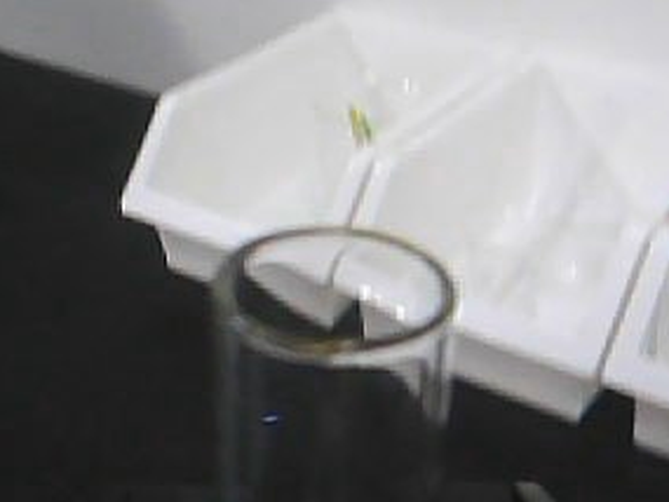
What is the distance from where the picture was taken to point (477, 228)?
2.419 feet

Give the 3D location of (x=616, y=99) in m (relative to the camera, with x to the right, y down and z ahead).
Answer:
(0.178, -0.096, 0.736)

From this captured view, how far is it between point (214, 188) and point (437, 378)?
2.182 ft

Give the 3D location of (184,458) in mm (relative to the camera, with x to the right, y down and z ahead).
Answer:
(-78, 108, 598)

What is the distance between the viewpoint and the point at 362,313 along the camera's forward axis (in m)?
0.105

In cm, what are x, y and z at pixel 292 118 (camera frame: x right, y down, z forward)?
(-2.9, -9.3, 80.7)

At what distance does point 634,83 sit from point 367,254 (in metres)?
0.658

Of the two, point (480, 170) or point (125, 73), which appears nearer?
point (480, 170)

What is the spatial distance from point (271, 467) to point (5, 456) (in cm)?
53.9

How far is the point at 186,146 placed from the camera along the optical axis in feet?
2.394

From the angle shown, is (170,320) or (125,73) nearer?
(170,320)

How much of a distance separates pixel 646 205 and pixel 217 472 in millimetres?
336

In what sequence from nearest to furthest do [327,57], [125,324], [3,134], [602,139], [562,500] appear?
[562,500]
[125,324]
[602,139]
[327,57]
[3,134]

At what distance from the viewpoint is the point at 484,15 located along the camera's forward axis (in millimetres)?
776

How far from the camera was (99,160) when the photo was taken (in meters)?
0.892

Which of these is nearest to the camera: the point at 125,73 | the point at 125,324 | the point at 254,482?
the point at 254,482

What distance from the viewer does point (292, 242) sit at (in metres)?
0.107

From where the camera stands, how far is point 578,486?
573 millimetres

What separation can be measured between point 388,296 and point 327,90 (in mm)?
734

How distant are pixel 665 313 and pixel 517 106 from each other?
0.213 metres

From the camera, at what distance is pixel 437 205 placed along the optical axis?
68.7 cm

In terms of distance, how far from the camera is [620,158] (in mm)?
751

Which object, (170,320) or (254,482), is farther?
(170,320)
